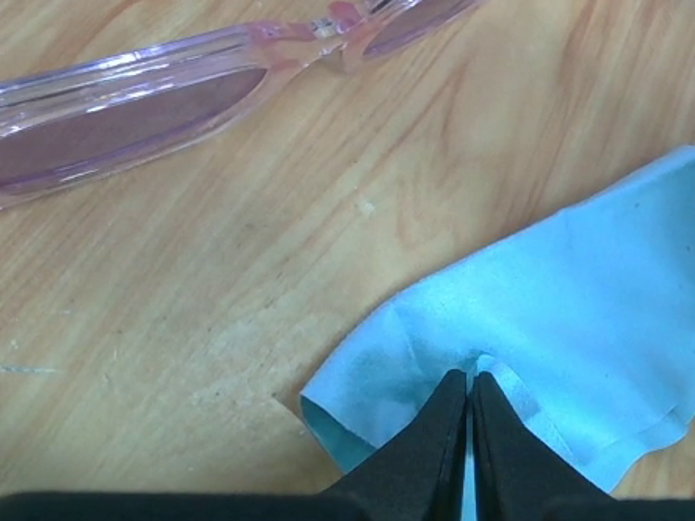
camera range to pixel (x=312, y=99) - 16.2 centimetres
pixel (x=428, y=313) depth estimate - 15.3 centimetres
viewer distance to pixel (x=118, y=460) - 13.1 centimetres
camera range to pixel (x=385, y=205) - 16.1 centimetres
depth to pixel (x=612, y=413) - 16.1 centimetres
